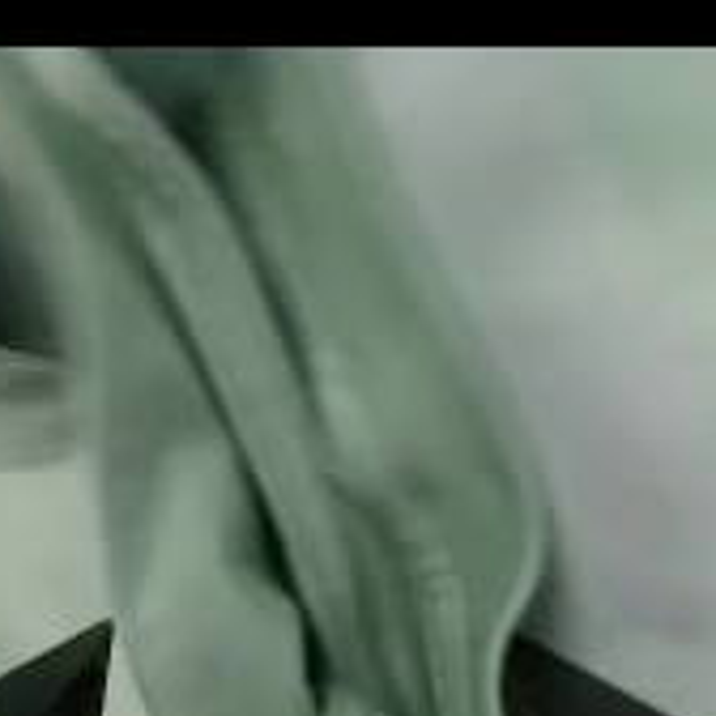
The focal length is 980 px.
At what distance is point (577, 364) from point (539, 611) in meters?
0.044

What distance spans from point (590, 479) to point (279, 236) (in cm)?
6.8

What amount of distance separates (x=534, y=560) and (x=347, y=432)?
0.129ft

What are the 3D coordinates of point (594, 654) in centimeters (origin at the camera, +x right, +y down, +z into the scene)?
(4.0, 5.0, 16.4)

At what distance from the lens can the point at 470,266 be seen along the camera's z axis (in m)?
0.163

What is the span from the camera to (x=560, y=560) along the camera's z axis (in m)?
0.164

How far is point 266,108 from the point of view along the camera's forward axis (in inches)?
6.78

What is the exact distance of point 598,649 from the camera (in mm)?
163

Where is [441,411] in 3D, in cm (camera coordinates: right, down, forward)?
(1.4, 0.9, 16.9)

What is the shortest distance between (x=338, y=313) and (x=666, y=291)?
0.055 m

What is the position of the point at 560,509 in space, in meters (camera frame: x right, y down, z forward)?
(0.033, 0.025, 0.162)

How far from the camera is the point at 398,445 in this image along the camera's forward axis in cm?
17.3

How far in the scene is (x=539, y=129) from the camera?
0.501 ft

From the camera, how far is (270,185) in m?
0.174

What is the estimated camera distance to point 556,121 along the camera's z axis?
0.496ft

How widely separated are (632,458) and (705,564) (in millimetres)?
19

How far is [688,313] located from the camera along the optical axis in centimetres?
14.5

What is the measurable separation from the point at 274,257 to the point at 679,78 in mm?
70
